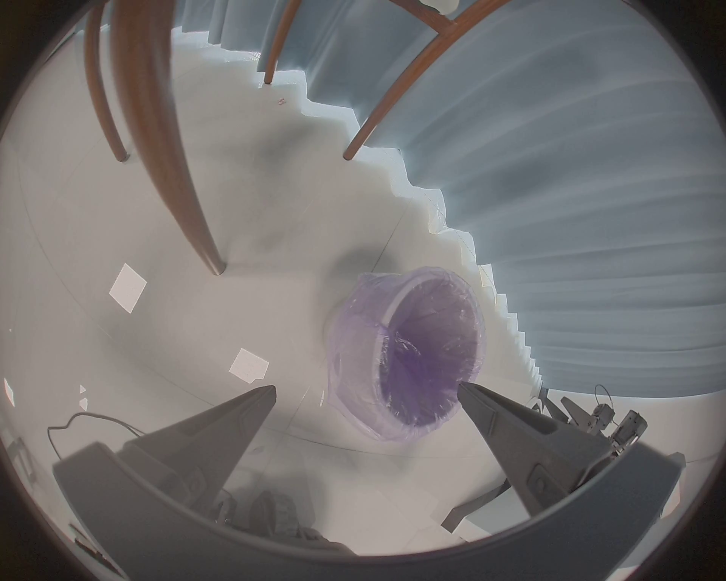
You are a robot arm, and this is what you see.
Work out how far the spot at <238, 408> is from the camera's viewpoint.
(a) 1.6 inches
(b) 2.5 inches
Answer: (b)
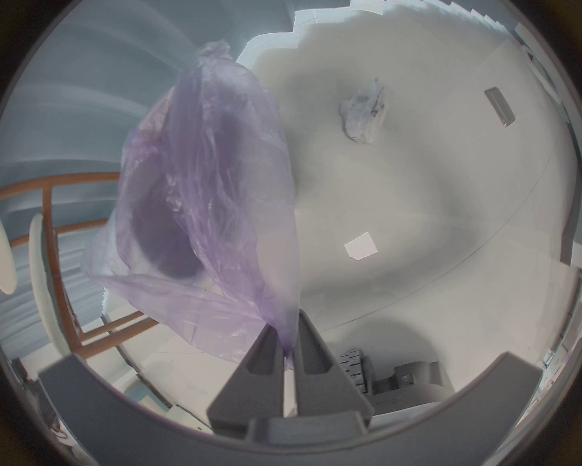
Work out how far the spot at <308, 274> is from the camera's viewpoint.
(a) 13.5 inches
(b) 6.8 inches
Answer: (a)
